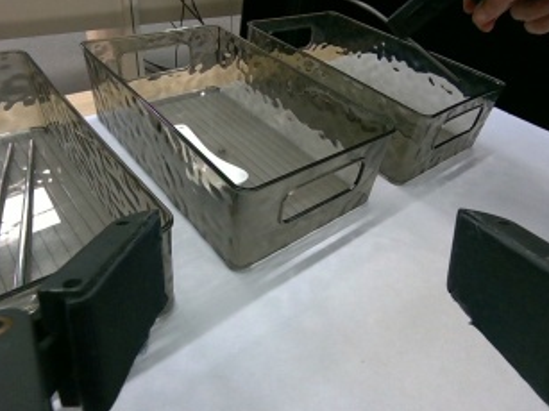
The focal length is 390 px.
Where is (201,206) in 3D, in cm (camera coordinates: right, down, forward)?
(-5.2, 0.1, 27.5)

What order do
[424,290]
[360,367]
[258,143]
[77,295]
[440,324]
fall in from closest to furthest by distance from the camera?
[77,295] → [360,367] → [440,324] → [424,290] → [258,143]

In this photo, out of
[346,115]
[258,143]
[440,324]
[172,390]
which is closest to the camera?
[172,390]

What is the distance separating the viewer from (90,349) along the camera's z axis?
0.07 m

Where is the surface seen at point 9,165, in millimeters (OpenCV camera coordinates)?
(-226, -34, 331)

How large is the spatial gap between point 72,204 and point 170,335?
0.14 m

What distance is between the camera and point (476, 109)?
396mm

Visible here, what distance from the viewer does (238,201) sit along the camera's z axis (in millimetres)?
231

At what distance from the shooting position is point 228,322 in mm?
247

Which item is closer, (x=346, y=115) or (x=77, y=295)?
(x=77, y=295)

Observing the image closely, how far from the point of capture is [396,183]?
38.0 cm

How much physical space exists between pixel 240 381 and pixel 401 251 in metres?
0.17

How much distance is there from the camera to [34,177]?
0.32 metres

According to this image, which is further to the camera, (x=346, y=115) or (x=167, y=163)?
(x=346, y=115)

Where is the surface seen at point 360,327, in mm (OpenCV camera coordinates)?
(56, 80, 254)

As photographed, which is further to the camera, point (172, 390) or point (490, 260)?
point (172, 390)

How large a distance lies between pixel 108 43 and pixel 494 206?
40.5cm

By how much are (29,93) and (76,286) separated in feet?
1.20

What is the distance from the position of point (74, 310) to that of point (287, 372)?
0.617 feet

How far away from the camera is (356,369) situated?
233 mm

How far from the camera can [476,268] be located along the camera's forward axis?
83 millimetres

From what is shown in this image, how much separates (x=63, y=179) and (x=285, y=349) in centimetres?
23.2

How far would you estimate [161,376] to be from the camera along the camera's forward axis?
0.711 feet
